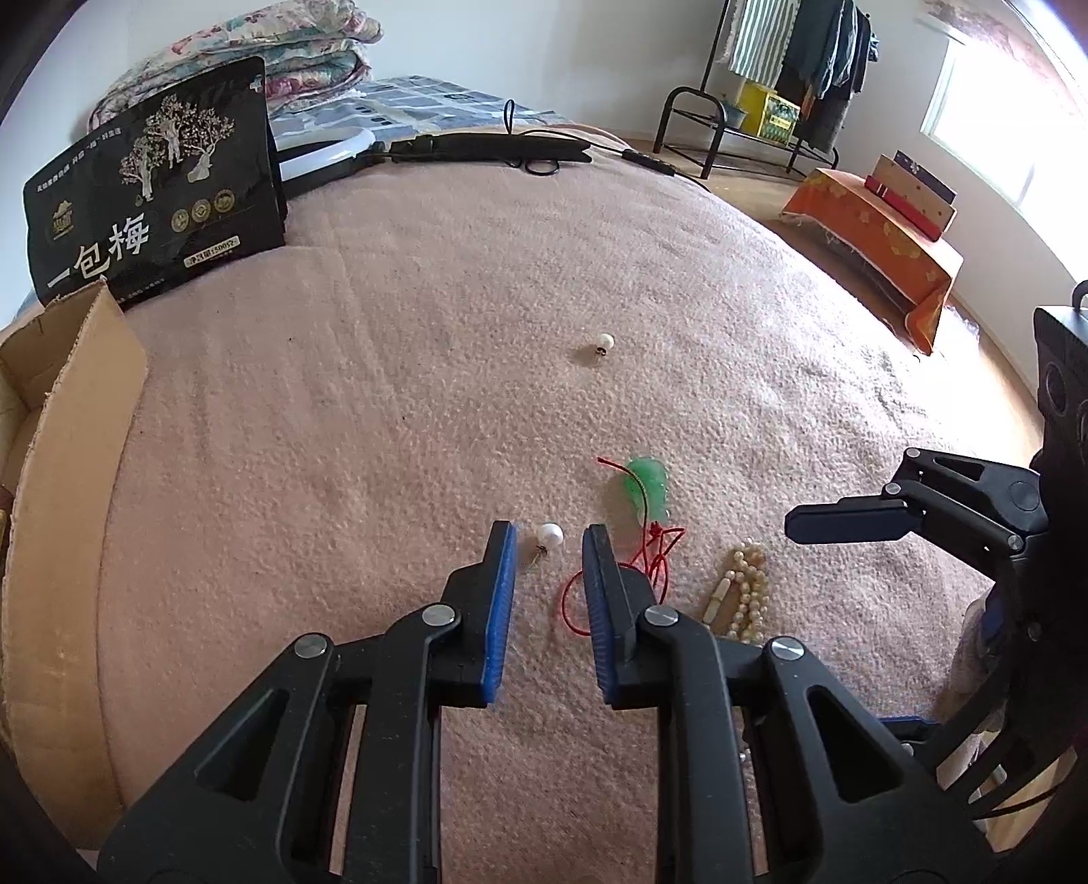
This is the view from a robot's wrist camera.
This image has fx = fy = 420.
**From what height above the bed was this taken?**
It's 13.7 cm up.

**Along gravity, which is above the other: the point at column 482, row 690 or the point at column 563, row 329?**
The point at column 482, row 690 is higher.

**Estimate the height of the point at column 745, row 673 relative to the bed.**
It's 6.3 cm up.

